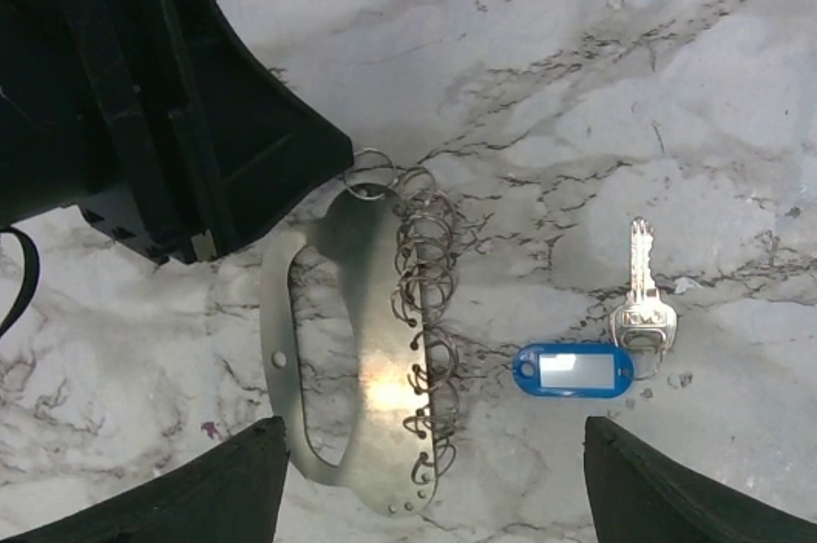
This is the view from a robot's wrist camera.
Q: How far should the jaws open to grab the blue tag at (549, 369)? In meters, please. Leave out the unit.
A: 0.02
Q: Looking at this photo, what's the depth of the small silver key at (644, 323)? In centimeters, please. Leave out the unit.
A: 24
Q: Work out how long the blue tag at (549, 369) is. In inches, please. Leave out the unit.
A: 2
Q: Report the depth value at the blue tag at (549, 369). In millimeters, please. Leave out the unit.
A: 249
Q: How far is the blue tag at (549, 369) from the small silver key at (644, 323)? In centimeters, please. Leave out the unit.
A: 4
